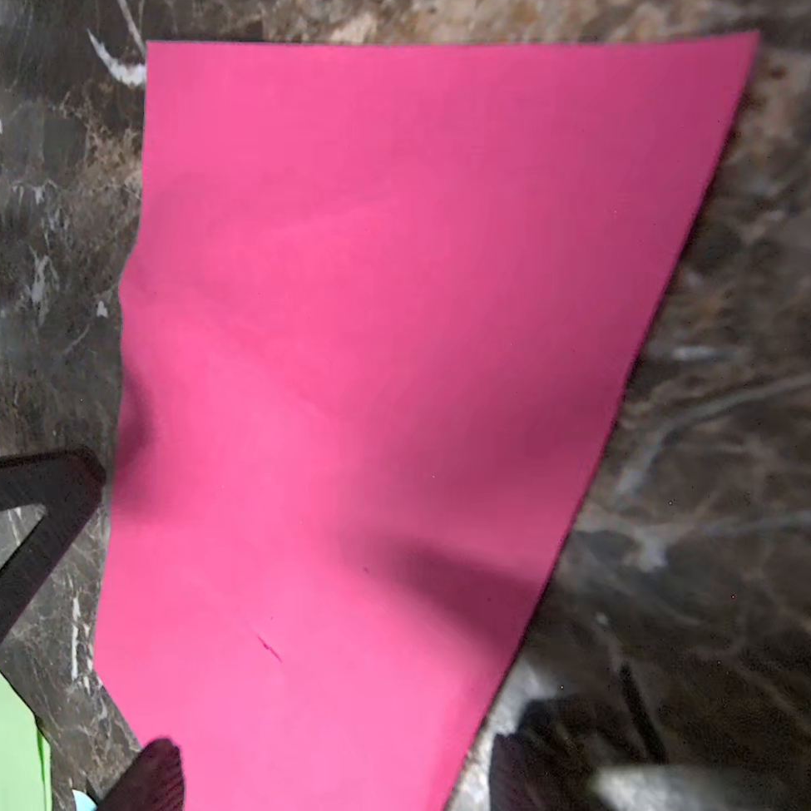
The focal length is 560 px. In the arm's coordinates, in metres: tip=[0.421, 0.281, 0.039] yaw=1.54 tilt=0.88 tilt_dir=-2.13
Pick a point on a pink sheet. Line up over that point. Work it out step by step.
Pink sheet: pixel (417, 219)
Going straight down, the gripper lands at: (413, 709)
Gap right in the picture ≈ 0.002 m
Gap up in the picture ≈ 0.087 m
Picture right, in the arm's axes = (cos(yaw), sin(yaw)) = (cos(1.54), sin(1.54)) = (0.031, 1.000)
Picture up, in the arm's axes = (-sin(yaw), cos(yaw)) = (-1.000, 0.031)
Move = gap right * picture right + gap up * picture up = 0.002 * (0.031, 1.000) + 0.087 * (-1.000, 0.031) = (-0.087, 0.005) m
New position = tip + move = (0.421, 0.281) + (-0.087, 0.005) = (0.334, 0.286) m
Distance to move = sqrt((-0.087)^2 + 0.005^2) = 0.087 m
Lined up to begin with (within 0.02 m)? 0.087 >= 0.02, so no
